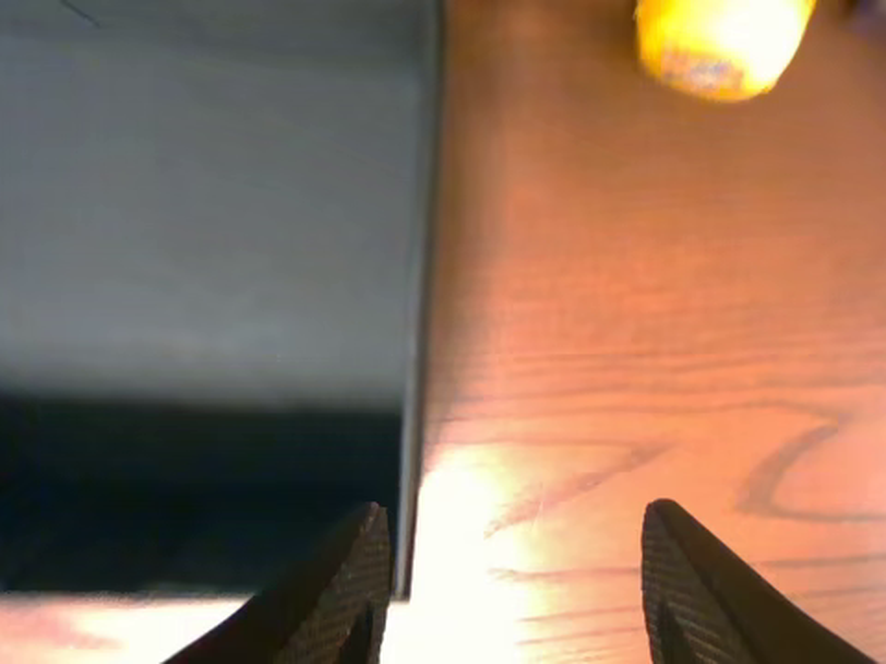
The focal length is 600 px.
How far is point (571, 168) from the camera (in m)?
0.252
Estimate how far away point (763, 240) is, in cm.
26.5
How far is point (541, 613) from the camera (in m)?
0.282
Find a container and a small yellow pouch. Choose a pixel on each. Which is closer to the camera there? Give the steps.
Container: at (163, 203), depth ≈ 23.6 cm
Small yellow pouch: at (724, 37), depth ≈ 20.0 cm
Depths: 20.0 < 23.6
Closer to the camera: small yellow pouch
